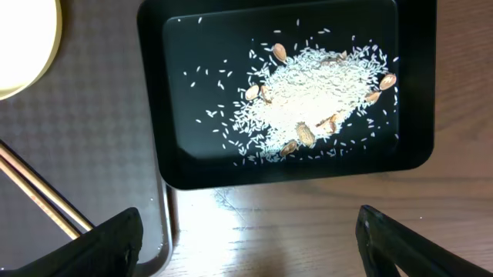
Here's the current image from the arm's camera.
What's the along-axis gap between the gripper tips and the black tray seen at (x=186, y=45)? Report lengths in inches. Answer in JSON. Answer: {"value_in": 8.2}
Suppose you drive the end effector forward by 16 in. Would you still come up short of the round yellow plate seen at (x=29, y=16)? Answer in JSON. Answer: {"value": false}
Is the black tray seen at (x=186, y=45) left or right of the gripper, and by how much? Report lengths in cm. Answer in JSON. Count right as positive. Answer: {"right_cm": -6.3}
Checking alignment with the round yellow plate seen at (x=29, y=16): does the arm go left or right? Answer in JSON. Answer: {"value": "left"}
